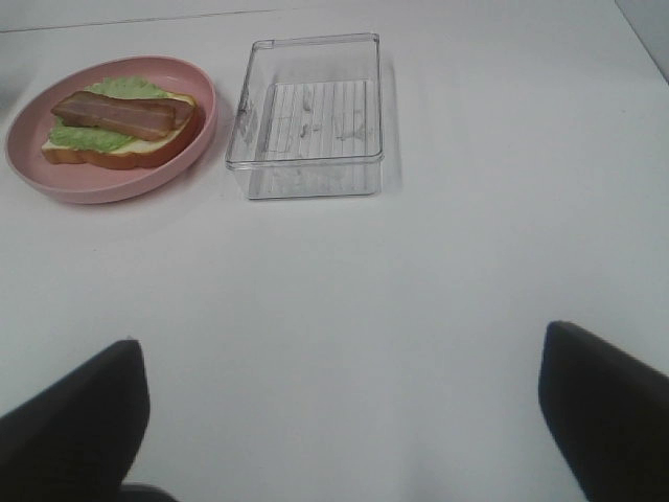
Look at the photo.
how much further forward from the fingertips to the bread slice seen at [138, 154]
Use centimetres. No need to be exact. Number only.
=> 38
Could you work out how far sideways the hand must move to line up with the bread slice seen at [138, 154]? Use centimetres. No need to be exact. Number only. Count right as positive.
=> -17
